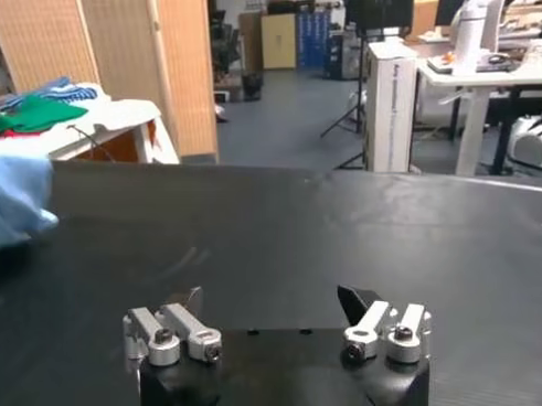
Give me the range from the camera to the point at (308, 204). 47.9 cm
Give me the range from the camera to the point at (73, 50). 217.4 cm
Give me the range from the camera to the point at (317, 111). 428.8 cm
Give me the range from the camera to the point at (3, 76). 355.3 cm
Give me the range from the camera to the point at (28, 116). 91.9 cm
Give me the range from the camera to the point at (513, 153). 245.7 cm
